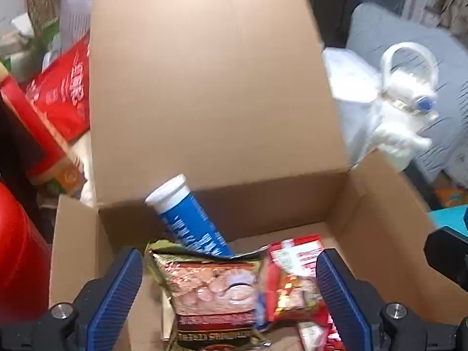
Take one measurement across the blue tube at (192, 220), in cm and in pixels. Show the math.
True size ≈ 2.8 cm
Opposite edges: (172, 234), (205, 213)
Size in pixels = √((205 - 172)² + (234 - 213)²) = 39 px
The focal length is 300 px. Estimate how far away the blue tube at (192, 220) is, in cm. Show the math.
Depth = focal length · true size / size in pixels = 300 · 2.8 / 39 = 21.5 cm
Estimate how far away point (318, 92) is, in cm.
26.8
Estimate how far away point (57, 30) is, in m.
0.386
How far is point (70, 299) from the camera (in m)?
0.148
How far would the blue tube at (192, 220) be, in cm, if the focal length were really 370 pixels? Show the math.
Depth = focal length · true size / size in pixels = 370 · 2.8 / 39 = 26.6 cm
